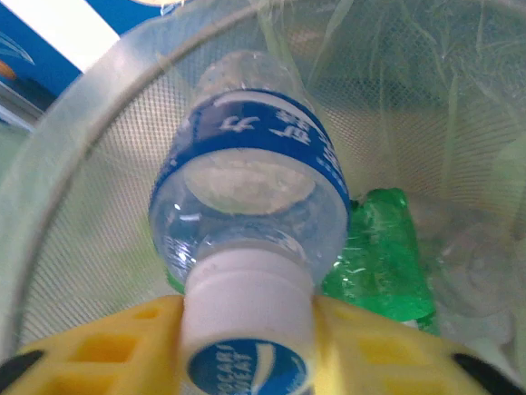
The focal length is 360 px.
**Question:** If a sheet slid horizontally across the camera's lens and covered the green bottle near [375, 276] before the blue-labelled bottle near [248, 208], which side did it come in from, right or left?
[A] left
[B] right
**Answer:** B

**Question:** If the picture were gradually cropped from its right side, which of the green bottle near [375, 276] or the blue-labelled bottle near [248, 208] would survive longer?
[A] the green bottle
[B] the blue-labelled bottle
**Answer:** B

